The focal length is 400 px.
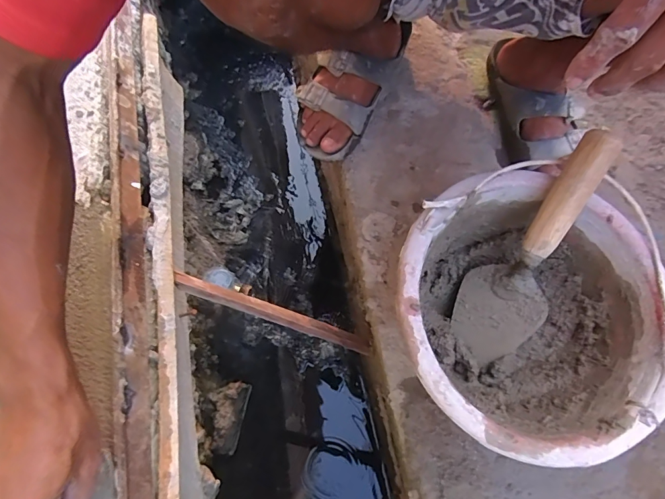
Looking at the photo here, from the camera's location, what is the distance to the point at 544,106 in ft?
1.754

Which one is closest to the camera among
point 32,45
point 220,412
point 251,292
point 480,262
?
point 32,45

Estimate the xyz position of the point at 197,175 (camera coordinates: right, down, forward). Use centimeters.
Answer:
(-32.3, -17.7, 95.1)

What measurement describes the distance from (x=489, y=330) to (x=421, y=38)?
47.7 centimetres

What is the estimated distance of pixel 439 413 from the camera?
1.517ft

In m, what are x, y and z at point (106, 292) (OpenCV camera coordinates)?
(-0.240, 0.045, 0.422)

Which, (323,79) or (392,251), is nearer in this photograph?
(392,251)

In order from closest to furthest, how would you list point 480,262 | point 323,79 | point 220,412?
point 480,262 → point 323,79 → point 220,412

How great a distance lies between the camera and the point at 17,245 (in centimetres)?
27.3

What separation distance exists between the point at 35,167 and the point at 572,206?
1.424 feet

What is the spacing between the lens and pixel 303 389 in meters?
0.804

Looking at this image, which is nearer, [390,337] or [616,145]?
[616,145]

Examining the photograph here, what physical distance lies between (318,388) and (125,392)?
0.479 m

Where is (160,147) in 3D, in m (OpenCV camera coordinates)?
(-0.213, -0.126, 0.493)

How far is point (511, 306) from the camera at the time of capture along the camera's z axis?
1.412ft

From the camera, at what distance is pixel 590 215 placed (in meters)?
0.389

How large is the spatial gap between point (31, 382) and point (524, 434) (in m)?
0.372

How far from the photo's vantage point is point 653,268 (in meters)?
0.362

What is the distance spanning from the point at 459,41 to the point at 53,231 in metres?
0.639

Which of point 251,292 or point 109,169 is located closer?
point 109,169

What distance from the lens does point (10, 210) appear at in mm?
268

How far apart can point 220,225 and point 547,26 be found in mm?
716

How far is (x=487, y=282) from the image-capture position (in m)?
0.443
